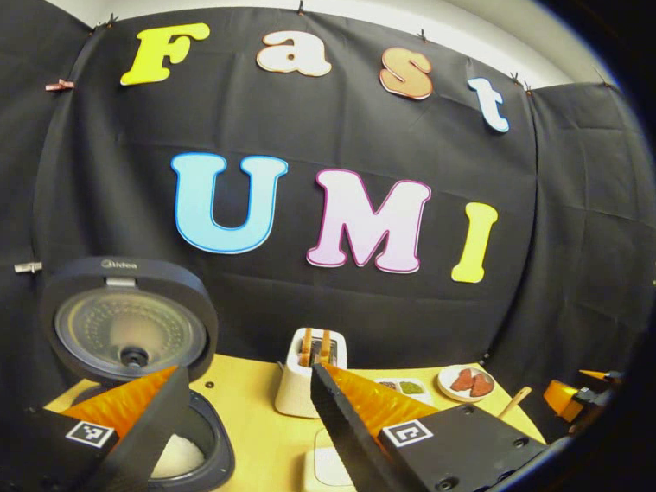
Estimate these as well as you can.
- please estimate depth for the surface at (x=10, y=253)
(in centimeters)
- 40.8 centimeters
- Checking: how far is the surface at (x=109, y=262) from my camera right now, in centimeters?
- 21.2 centimeters
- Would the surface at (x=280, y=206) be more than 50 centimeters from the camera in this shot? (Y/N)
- Y
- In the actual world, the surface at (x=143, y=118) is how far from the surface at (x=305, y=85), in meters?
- 0.510 meters
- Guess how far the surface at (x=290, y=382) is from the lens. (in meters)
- 0.478 meters
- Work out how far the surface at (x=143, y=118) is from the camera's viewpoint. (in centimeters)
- 62.2 centimeters
